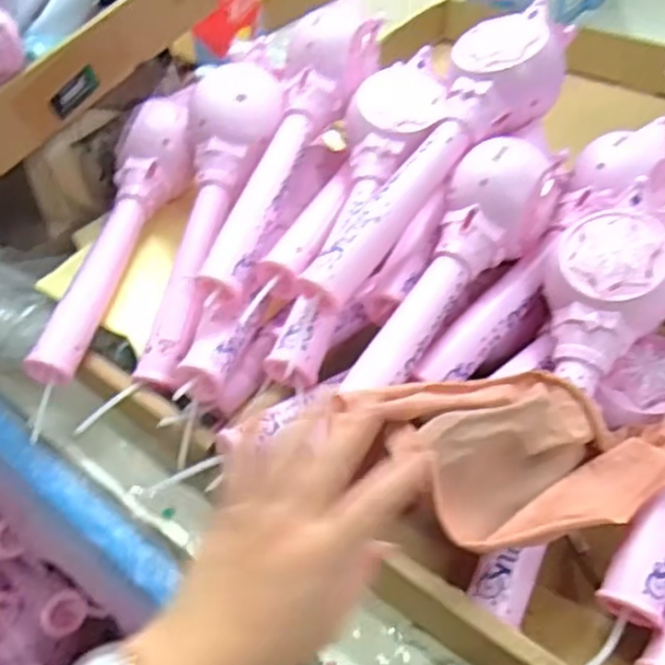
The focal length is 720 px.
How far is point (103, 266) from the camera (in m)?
0.565
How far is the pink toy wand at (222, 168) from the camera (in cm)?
57.3
